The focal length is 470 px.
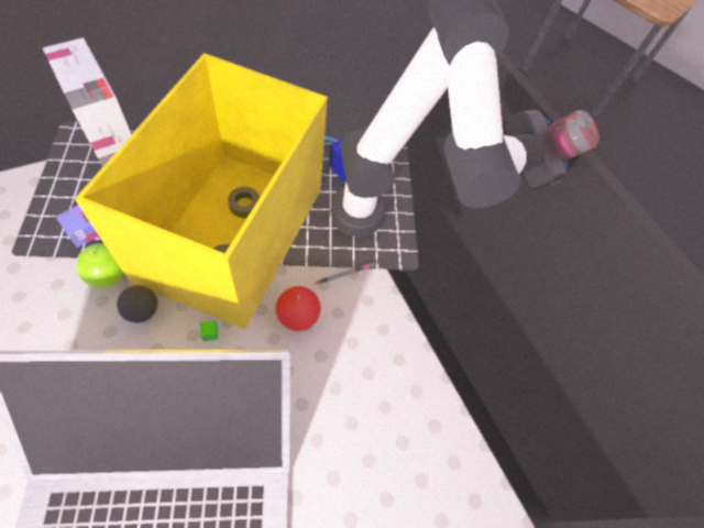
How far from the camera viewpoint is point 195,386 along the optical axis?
548 millimetres

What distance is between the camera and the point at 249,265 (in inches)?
24.97

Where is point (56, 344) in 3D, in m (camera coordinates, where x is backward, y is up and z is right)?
(-0.695, -0.119, -0.433)

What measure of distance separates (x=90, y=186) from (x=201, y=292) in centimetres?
19.3

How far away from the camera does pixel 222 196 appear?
0.850 metres

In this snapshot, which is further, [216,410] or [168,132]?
[168,132]

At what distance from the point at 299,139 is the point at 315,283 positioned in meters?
0.243

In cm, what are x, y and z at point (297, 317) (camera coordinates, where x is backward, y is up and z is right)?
(-69.5, -7.8, -8.0)

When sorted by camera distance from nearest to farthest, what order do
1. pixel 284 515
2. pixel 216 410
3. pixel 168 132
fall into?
pixel 216 410 → pixel 284 515 → pixel 168 132

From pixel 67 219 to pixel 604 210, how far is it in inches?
34.09

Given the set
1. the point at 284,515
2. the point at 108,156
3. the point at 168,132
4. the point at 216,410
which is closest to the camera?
the point at 216,410

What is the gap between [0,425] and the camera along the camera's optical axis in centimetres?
63.6

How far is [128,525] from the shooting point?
58.4 cm

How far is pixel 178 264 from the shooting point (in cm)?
61.3

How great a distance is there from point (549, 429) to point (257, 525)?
802 mm

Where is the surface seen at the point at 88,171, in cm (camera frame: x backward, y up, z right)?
(-85.1, 16.7, -47.3)

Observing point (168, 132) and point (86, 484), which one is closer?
point (86, 484)

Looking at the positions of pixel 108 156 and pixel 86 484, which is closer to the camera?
pixel 86 484

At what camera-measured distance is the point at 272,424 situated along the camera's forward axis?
0.587m

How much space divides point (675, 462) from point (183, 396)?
0.821 m

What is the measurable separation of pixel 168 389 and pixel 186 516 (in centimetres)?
17.9

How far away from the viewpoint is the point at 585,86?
7.155 feet

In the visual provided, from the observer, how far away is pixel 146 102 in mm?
1854
